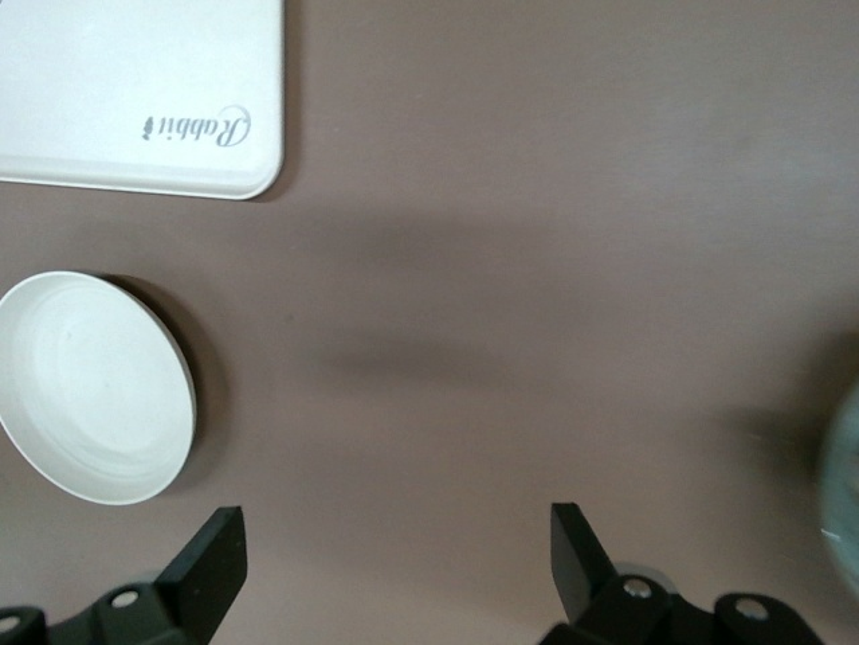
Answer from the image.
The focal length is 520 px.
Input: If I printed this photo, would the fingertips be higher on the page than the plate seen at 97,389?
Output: no
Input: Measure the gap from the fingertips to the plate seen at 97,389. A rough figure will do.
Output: about 39 centimeters
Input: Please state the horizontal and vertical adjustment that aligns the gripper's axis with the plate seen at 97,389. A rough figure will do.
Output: 27 centimeters left; 3 centimeters down
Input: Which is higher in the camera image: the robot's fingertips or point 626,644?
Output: the robot's fingertips
